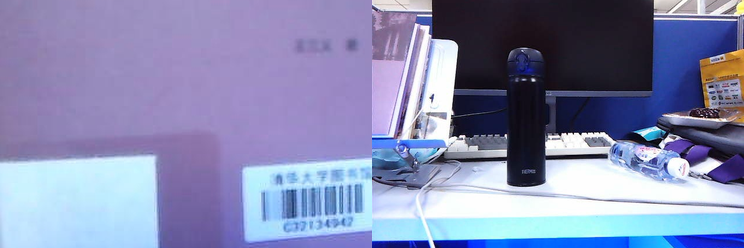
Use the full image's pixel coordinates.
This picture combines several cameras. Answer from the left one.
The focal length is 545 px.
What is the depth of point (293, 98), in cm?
13.0
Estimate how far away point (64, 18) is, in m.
0.12
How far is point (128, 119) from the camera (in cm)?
12.4
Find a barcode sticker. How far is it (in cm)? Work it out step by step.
Position in the image: (323, 200)
Edges: (320, 161), (326, 233)
Span in the image = √((326 - 320)² + (233 - 161)²) = 72 px
Actual span ≈ 1.9 cm
Distance = focal length × actual span / span in the image = 545 × 1.9 / 72 = 14.4 cm
